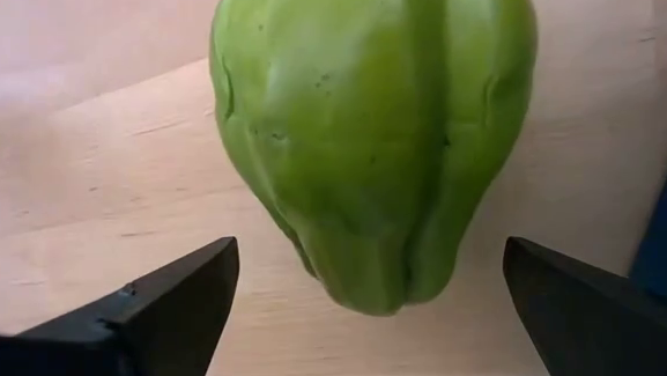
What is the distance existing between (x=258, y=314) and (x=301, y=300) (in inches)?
1.01

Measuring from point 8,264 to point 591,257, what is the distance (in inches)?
11.60

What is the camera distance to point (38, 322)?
0.235 m

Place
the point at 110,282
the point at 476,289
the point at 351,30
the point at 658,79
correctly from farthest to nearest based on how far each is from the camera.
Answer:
the point at 110,282, the point at 476,289, the point at 658,79, the point at 351,30

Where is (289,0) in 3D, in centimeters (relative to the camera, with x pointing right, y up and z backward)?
(-0.8, 3.3, -6.6)

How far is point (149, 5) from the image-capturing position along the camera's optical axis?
137 millimetres

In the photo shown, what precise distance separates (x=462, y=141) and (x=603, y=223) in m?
0.086

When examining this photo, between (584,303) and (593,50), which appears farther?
(593,50)

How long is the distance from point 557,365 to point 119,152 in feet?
0.580

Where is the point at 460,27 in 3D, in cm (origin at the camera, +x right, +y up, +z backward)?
(2.2, 2.8, -6.5)

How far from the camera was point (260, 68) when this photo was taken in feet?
0.228

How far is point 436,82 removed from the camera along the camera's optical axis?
0.218 feet

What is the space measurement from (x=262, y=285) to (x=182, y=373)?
0.100 metres

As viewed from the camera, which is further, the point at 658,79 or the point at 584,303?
the point at 658,79

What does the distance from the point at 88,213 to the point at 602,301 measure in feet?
0.684

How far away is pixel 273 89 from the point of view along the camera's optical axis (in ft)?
0.223

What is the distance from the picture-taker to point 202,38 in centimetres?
13.7

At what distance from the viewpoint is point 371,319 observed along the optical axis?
0.539 ft

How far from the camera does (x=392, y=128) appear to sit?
0.066 meters

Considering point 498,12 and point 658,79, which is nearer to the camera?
point 498,12

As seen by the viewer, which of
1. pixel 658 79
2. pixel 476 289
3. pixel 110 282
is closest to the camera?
pixel 658 79

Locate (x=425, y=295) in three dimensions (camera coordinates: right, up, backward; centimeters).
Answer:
(2.6, -3.0, -10.4)

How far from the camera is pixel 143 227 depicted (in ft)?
0.591
